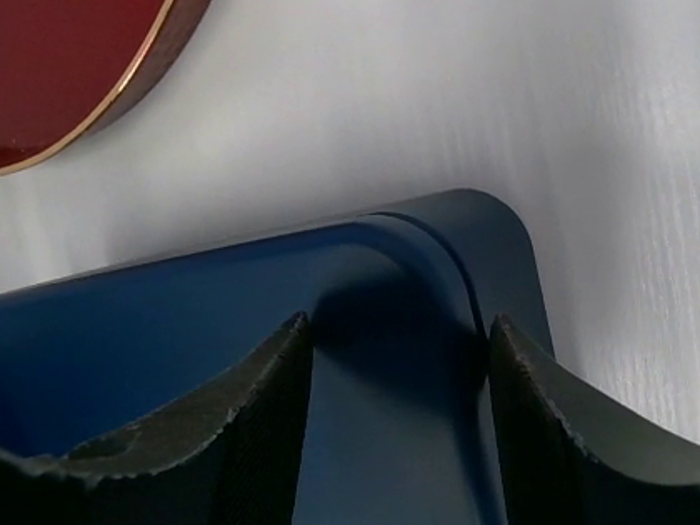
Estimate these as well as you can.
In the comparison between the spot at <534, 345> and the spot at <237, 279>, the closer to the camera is the spot at <534, 345>.
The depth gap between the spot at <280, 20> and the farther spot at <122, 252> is 0.060 m.
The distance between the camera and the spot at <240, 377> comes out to 0.112 m.
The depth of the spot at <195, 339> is 0.177 m.
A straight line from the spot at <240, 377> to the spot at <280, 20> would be 0.143 m long.
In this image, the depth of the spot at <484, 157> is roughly 0.190 m.
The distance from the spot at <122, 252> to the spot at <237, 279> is 0.128 m.
